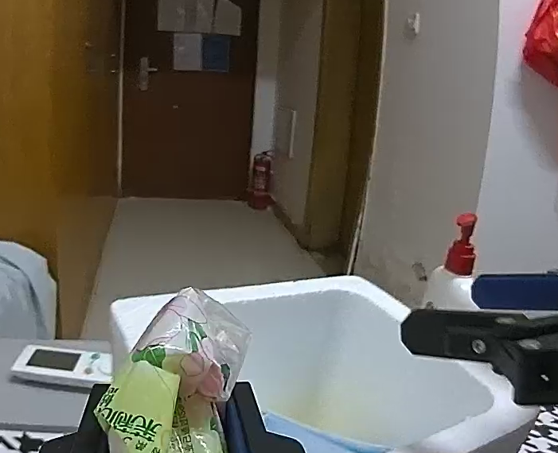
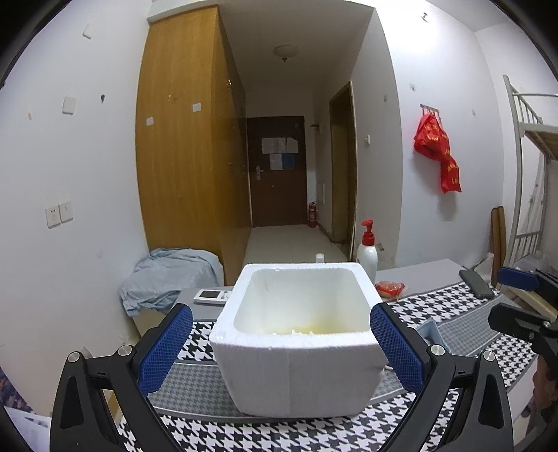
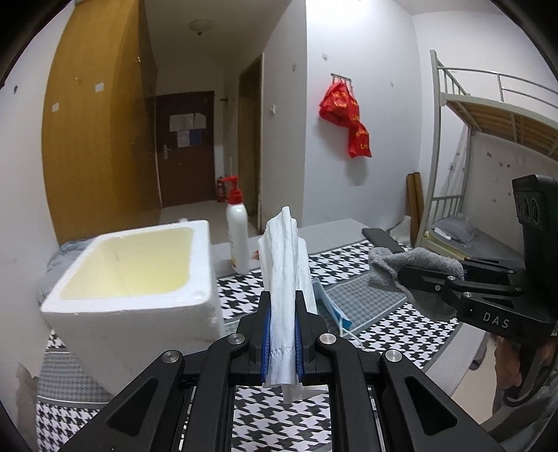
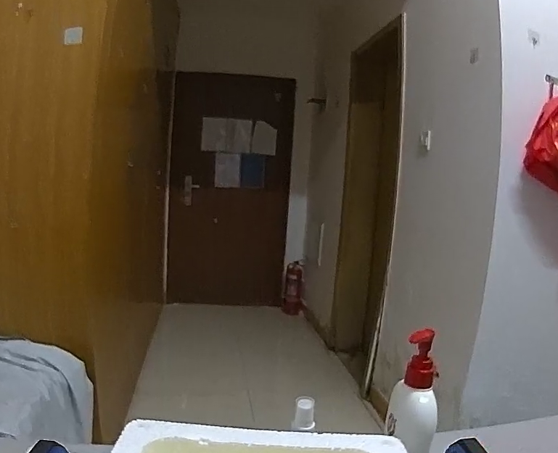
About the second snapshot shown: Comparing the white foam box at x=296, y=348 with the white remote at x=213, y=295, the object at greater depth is the white remote.
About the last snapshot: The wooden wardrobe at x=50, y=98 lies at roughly 1.21 metres from the camera.
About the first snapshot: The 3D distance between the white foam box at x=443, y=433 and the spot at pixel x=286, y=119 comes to 3.48 metres.
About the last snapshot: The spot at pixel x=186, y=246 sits 3.84 metres from the camera.
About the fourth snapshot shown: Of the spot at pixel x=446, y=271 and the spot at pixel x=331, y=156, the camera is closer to the spot at pixel x=446, y=271.
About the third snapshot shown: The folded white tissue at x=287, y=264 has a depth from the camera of 0.12 metres.
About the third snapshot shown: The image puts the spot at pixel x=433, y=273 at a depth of 0.14 metres.
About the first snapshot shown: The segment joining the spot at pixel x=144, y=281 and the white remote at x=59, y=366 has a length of 2.02 metres.
